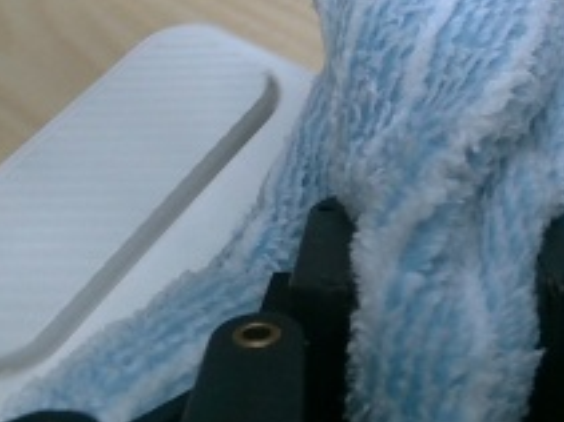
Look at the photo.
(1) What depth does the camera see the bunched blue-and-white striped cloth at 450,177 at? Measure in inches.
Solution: ~2.8 in
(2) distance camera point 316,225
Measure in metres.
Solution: ~0.084 m
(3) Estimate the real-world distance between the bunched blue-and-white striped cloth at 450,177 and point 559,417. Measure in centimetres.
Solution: ~3.3 cm
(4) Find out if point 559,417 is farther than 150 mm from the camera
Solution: no
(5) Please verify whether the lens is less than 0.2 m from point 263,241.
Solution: yes
